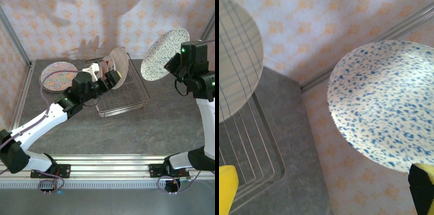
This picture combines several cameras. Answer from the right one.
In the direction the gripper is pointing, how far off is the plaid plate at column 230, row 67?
about 23.8 centimeters
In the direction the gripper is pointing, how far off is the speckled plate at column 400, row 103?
about 20.0 centimeters
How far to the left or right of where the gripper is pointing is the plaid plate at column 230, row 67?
left 16.6 centimeters
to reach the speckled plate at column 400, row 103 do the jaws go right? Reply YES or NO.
YES
